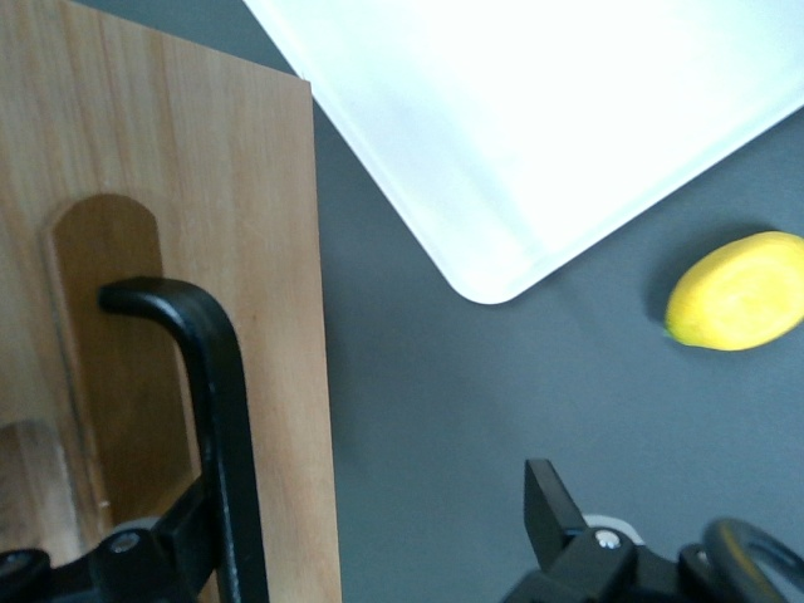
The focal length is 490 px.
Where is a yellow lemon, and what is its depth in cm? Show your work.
Pixel: (738, 300)
Opposite edges: (734, 241), (734, 349)
Size in the image = 349 − 241 = 108 px
Physical size ≈ 6.2 cm
Depth = focal length × physical size ÷ size in the image = 490 × 6.2 ÷ 108 = 28.1 cm
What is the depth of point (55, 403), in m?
0.11
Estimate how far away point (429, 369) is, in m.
0.40
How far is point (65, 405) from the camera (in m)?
0.11
